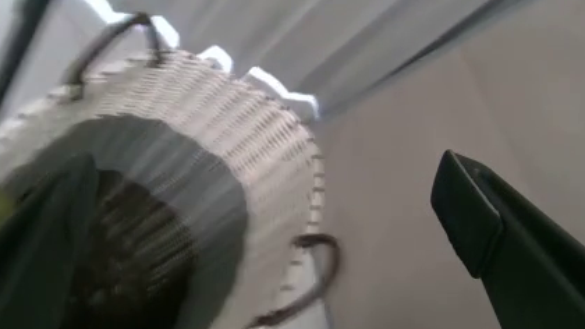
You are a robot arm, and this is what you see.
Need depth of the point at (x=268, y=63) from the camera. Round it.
Approximately 134 cm
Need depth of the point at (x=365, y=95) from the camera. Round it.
Approximately 132 cm
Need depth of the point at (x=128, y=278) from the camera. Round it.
Approximately 77 cm
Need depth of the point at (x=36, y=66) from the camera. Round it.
Approximately 89 cm
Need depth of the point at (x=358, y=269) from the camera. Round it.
Approximately 114 cm
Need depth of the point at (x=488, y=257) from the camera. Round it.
Approximately 17 cm
